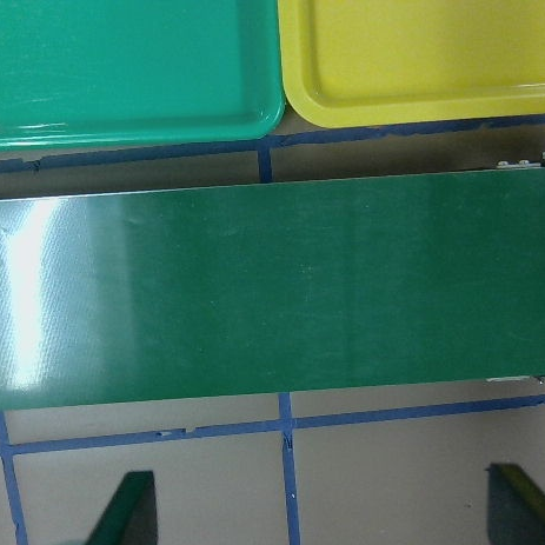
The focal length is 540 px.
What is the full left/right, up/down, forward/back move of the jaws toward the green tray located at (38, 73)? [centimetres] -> left: 19.7 / up: 19.4 / forward: 27.6
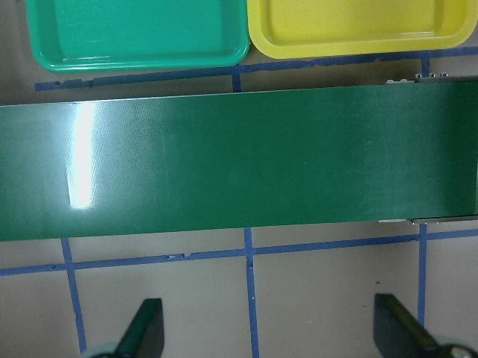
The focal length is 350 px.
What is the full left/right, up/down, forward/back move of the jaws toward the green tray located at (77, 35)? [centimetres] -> left: 21.0 / up: 20.7 / forward: 27.6
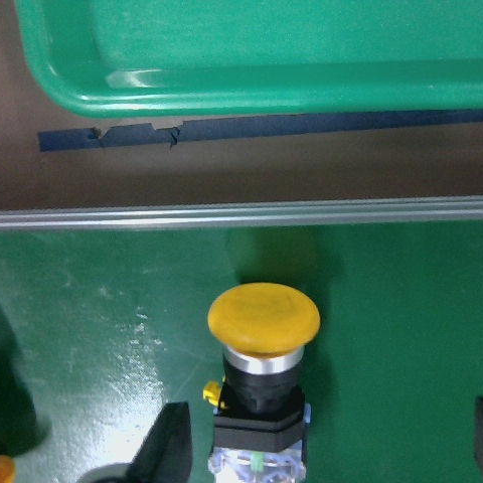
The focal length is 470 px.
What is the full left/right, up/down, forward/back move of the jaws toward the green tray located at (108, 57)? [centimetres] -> left: 10.0 / up: 13.9 / forward: 7.2
